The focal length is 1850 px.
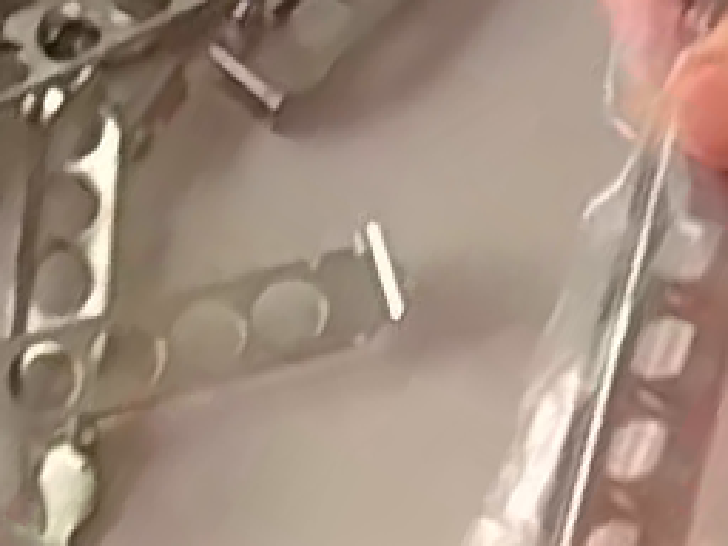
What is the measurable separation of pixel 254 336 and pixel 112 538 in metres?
0.045

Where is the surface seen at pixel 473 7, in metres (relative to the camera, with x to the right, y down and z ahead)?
(0.022, -0.055, 0.377)

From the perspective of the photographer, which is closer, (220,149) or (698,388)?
(698,388)

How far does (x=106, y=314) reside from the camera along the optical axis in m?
0.345

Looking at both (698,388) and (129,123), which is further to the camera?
(129,123)

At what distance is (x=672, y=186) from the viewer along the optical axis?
26.9 cm

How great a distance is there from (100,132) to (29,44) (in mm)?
24

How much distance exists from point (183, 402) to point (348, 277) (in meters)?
0.038

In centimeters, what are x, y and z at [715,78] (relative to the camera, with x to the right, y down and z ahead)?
(5.1, -2.9, 27.0)

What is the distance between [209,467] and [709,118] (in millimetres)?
120

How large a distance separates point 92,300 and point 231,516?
0.048 metres

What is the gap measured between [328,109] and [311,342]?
52 mm

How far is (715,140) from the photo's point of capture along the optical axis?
27.4 centimetres

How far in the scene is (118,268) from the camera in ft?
1.158

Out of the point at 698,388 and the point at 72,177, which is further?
the point at 72,177

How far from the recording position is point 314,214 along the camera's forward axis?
1.160ft

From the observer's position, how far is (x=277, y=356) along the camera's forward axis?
0.343 m

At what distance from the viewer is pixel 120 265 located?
354mm

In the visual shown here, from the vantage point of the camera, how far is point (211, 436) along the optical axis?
342 millimetres

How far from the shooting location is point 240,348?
34.2 cm

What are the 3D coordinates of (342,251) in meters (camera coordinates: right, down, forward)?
(-0.004, -0.004, 0.345)
